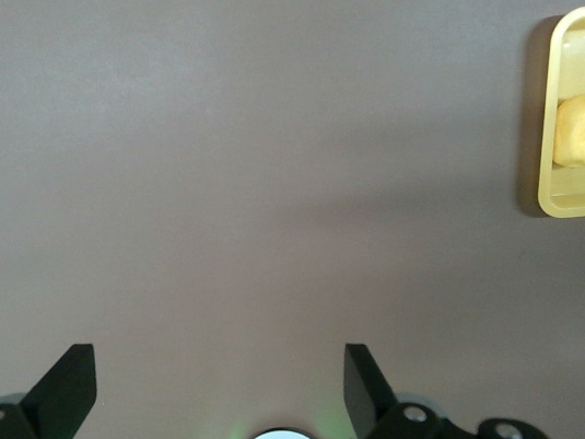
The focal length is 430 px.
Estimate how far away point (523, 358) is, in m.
0.639
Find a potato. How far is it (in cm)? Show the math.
Location: (574, 130)
Endpoints: (572, 97), (572, 166)
Span in the image = 166 - 97 = 69 px
Physical span: about 8.7 cm
Depth = focal length * physical span / span in the image = 430 * 8.7 / 69 = 54.2 cm
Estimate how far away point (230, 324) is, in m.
0.653
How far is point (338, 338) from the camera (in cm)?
64.9
